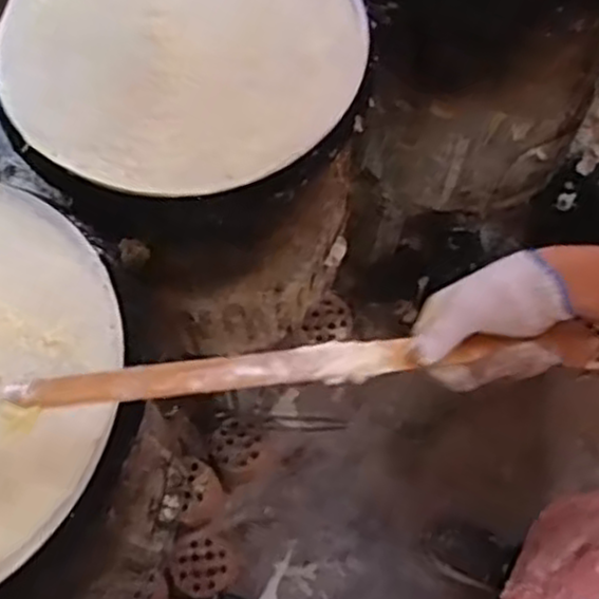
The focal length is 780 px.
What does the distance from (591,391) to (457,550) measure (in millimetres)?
407

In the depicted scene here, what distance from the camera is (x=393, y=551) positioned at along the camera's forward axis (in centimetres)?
140.1

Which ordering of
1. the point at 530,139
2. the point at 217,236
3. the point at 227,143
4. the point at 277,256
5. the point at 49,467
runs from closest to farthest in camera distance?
the point at 49,467, the point at 227,143, the point at 217,236, the point at 277,256, the point at 530,139

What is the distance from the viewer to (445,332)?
57.7cm

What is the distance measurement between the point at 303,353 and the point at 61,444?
21.0 centimetres

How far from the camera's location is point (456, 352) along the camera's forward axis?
1.928 ft

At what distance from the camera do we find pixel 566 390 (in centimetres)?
148.5

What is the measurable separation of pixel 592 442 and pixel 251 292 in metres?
0.814

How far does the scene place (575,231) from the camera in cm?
116.1

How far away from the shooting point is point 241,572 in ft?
4.405

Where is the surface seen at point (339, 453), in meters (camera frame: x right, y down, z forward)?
(0.075, 0.288, 1.475)

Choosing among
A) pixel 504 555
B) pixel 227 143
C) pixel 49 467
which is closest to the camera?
pixel 49 467

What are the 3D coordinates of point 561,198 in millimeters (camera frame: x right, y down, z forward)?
(438, -171, 1300)

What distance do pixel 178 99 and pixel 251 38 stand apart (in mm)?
101

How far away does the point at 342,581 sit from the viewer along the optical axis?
1.356 m

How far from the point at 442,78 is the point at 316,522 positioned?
81.0 centimetres

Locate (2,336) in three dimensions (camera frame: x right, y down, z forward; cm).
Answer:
(-25.0, 3.1, 65.1)

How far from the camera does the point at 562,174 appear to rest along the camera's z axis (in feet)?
4.312

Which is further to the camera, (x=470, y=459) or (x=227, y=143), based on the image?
(x=470, y=459)

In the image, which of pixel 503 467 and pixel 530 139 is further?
pixel 503 467

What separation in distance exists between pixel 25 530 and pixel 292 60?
19.47 inches

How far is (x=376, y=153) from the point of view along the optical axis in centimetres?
128.5

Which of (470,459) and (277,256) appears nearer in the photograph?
(277,256)
